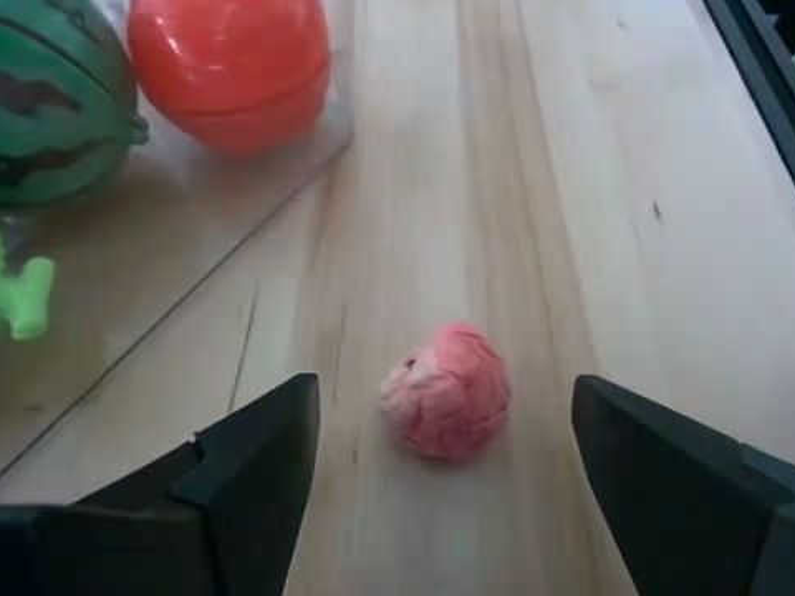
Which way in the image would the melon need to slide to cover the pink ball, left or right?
right
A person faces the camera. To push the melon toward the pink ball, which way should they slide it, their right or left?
left
